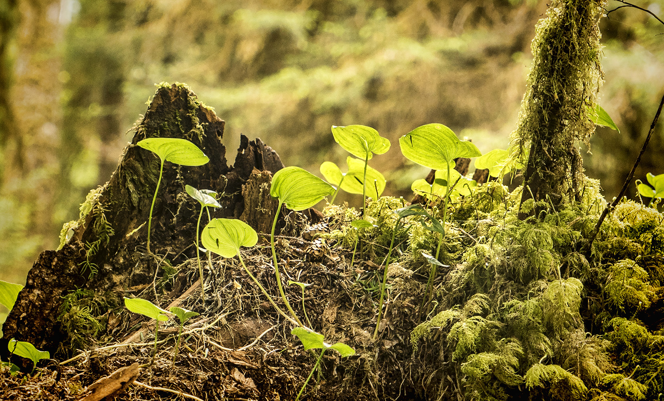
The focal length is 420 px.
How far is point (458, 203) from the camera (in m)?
0.466
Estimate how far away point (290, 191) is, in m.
0.357
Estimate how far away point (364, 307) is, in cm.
38.9
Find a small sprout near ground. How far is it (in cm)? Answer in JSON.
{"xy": [172, 155], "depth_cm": 37.9}
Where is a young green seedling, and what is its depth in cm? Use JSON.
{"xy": [436, 156], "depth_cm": 37.0}
